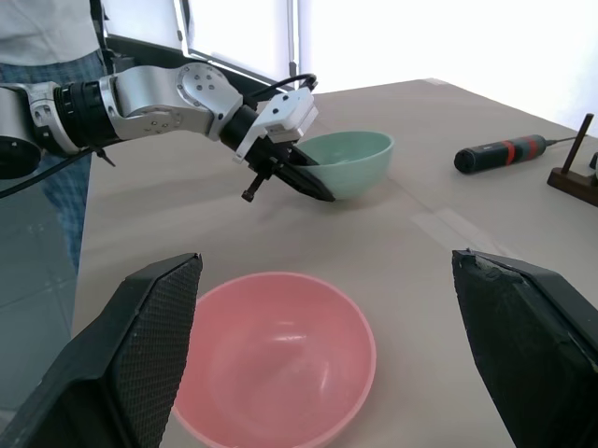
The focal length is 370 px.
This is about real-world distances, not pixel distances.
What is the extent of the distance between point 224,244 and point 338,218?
134 millimetres

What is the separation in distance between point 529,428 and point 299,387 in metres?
0.215

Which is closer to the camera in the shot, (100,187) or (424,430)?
(424,430)

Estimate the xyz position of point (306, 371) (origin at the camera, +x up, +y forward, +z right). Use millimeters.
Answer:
(-110, 275, 9)

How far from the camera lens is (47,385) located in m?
0.055

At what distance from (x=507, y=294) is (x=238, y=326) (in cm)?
23.0

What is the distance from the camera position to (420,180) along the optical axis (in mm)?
503

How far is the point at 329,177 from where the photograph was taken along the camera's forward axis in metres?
0.408

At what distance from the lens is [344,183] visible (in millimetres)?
413

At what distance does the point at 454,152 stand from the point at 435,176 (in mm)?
96

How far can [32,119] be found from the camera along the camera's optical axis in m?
0.326

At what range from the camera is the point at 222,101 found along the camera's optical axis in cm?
36.7

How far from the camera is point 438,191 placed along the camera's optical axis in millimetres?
479

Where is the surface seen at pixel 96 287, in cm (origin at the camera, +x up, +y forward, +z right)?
(-5.9, 34.4, -18.6)

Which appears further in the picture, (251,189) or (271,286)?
(251,189)

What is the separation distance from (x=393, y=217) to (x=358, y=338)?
20.9 centimetres

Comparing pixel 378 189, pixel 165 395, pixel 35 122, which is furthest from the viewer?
pixel 378 189

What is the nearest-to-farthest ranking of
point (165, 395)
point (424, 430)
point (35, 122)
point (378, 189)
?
point (165, 395) < point (424, 430) < point (35, 122) < point (378, 189)

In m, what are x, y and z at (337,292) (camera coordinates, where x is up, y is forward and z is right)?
(-0.050, 0.269, 0.032)

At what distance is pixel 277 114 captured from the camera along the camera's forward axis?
348 mm

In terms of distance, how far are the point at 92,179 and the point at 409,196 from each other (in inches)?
17.05

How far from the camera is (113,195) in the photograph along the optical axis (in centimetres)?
47.8

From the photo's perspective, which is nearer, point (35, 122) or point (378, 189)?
point (35, 122)
